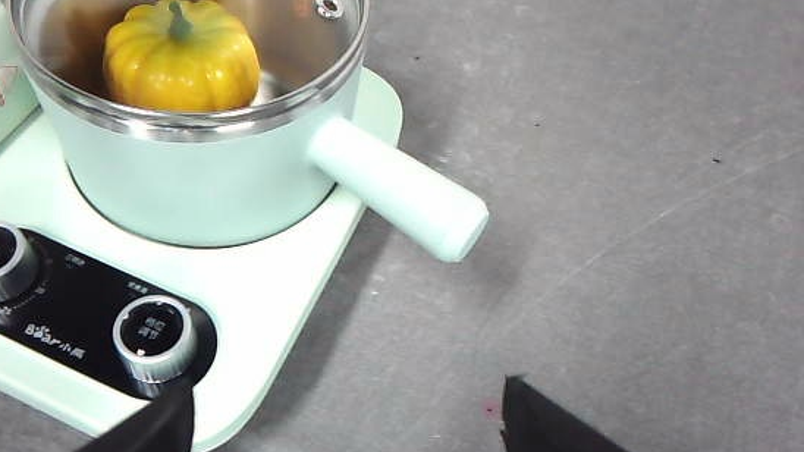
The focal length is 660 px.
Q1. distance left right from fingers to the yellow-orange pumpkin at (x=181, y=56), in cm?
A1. left 8.3 cm

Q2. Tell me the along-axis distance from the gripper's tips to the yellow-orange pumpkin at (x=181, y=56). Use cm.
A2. 23.8 cm

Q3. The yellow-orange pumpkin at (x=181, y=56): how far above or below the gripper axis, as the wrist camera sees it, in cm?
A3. up 3.9 cm

